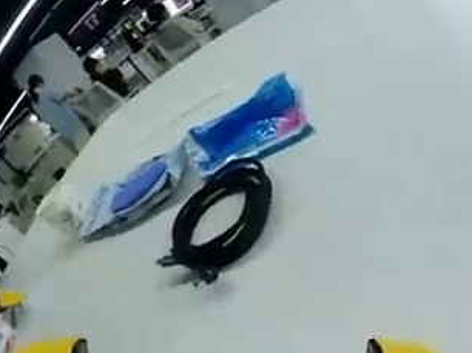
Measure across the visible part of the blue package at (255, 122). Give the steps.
True size ≈ 13.6 cm
Endpoints: (188, 157), (301, 100)
Size in pixels = √((301 - 188)² + (157 - 100)²) = 127 px
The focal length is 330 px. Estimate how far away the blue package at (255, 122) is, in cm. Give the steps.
Distance from the camera = focal length · true size / size in pixels = 330 · 13.6 / 127 = 35.3 cm
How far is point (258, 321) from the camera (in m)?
0.183
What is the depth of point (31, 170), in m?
4.656
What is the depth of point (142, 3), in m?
3.062
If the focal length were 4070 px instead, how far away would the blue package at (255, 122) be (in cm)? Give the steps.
Distance from the camera = focal length · true size / size in pixels = 4070 · 13.6 / 127 = 435.8 cm
